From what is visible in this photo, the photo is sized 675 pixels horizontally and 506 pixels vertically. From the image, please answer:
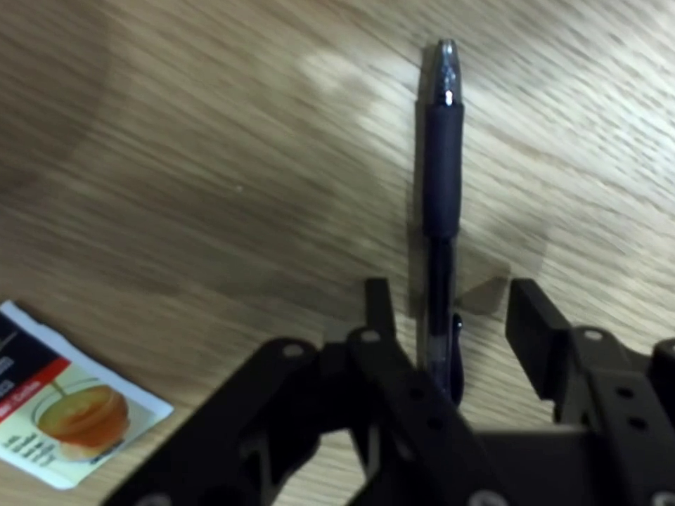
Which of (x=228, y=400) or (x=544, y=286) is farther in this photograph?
(x=544, y=286)

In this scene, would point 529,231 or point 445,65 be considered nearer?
point 445,65

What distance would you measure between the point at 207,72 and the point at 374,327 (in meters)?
0.078

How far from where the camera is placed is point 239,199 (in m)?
0.152

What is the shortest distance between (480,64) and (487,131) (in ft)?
0.063

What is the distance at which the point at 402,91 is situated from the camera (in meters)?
0.140

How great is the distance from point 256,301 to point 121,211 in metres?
0.049

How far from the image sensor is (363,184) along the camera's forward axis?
0.500 ft

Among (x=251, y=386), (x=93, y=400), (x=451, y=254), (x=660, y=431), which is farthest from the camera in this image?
(x=93, y=400)

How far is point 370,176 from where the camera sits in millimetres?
151

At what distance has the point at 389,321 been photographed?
5.40 inches

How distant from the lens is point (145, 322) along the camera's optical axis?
17.0 cm

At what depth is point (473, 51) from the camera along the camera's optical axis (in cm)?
13.7

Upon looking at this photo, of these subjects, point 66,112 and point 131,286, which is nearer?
point 66,112

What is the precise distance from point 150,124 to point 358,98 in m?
0.056

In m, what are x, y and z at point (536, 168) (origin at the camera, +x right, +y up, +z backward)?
(0.060, 0.026, -0.154)

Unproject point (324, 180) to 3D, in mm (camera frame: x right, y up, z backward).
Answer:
(-4, 21, -151)

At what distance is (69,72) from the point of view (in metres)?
0.133

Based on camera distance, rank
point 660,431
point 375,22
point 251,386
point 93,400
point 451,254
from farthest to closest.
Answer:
point 93,400
point 451,254
point 375,22
point 251,386
point 660,431

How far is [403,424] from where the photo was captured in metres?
0.088

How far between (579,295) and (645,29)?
0.086m

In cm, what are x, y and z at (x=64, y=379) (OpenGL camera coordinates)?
(-9.1, -4.2, -17.5)

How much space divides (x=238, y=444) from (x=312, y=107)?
8.9 centimetres
